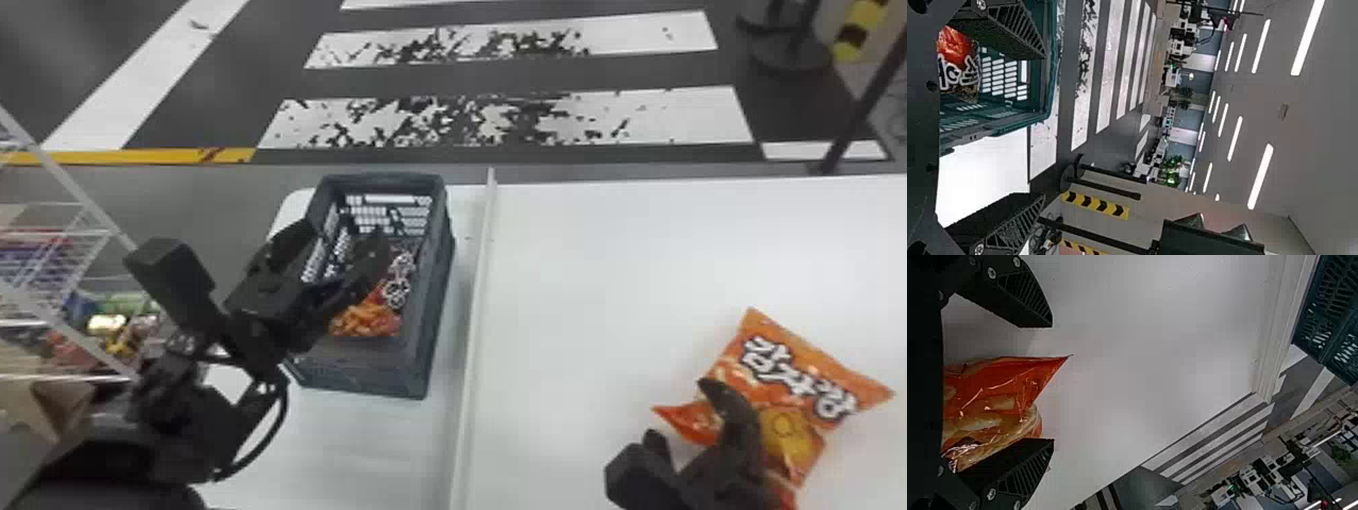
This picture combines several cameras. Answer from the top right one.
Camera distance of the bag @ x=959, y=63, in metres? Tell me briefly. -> Looks like 0.33 m.
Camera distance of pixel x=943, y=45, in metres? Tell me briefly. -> Looks like 0.31 m.
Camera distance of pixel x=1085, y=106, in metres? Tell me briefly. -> Looks like 2.78 m.
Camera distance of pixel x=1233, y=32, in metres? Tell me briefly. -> Looks like 10.34 m.
